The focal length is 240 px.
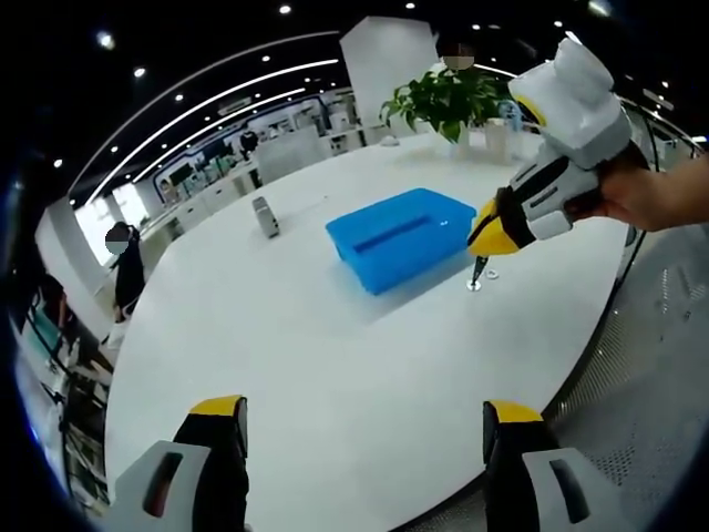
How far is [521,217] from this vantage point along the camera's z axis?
0.476 ft

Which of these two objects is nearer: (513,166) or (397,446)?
(397,446)

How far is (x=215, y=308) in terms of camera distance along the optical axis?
0.325 meters

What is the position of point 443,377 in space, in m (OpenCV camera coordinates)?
(0.065, 0.078, 0.181)

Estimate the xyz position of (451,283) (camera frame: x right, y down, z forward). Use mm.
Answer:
(97, -3, 257)

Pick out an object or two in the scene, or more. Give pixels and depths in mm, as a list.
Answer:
- container [399, 235]: 344 mm

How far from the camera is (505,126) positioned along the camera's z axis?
17.71 inches

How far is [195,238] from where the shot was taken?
66.6cm

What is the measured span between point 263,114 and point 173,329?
4.456 meters

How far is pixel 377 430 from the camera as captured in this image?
160 mm

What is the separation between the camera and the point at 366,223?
33.1 centimetres

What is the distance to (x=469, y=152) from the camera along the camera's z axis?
2.199 ft

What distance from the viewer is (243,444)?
69 millimetres

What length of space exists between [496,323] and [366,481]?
18.5 centimetres

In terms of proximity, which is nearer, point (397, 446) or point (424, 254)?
point (397, 446)

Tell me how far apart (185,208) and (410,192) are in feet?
8.022

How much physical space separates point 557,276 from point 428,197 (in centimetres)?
22.6

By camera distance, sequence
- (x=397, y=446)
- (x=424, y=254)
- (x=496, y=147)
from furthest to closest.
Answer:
(x=496, y=147)
(x=424, y=254)
(x=397, y=446)
